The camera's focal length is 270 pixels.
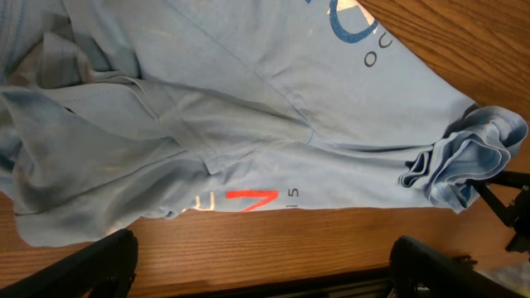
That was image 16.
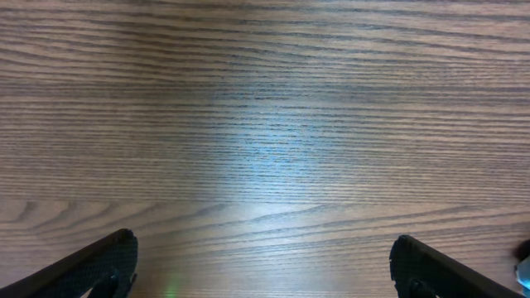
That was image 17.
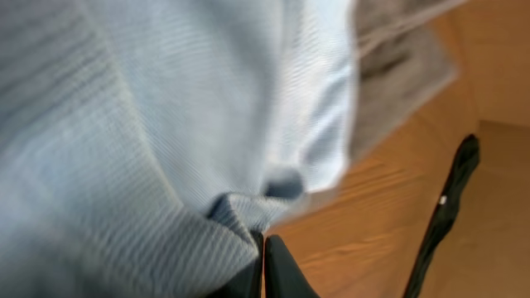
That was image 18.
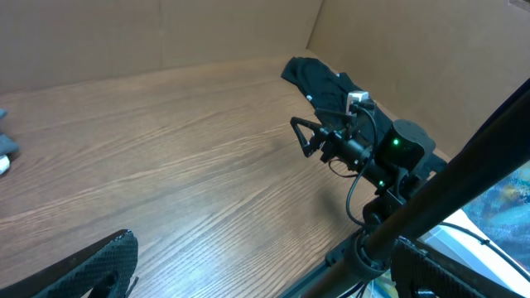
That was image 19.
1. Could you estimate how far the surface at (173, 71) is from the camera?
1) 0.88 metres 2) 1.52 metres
1
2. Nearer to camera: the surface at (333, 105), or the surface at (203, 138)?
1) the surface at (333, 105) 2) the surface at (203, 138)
2
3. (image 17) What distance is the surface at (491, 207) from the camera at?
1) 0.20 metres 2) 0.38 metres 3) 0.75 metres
1
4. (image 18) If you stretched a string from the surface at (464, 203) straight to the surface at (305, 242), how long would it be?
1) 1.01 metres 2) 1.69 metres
1
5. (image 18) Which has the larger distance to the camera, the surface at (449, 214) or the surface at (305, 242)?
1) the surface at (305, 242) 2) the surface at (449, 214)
2
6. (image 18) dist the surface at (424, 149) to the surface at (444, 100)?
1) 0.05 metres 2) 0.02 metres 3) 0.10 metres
3
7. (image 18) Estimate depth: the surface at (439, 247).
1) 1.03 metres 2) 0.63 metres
1
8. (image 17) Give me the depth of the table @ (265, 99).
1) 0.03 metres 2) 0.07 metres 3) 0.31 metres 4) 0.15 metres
4
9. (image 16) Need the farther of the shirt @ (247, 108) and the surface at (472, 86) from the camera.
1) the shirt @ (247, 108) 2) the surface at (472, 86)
2
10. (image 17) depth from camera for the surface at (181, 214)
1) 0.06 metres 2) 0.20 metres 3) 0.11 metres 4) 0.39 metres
2
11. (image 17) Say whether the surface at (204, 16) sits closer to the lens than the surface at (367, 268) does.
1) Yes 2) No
1
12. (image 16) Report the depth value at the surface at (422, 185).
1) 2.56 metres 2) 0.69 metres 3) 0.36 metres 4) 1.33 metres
3
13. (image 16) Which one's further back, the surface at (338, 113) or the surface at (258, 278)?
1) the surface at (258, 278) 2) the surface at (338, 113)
1
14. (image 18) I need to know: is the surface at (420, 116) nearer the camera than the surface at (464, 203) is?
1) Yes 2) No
1
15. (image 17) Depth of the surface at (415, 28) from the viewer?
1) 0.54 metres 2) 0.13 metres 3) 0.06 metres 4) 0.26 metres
2
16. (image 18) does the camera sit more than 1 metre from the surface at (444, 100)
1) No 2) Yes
1
